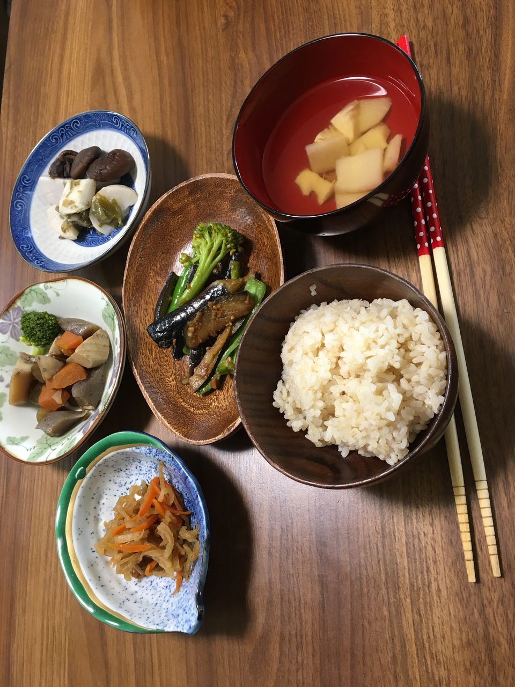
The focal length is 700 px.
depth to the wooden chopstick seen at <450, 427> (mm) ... 259
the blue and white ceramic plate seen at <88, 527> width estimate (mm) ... 67
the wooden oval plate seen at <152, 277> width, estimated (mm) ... 69
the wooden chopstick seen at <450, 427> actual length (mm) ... 209
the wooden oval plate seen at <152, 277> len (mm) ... 118
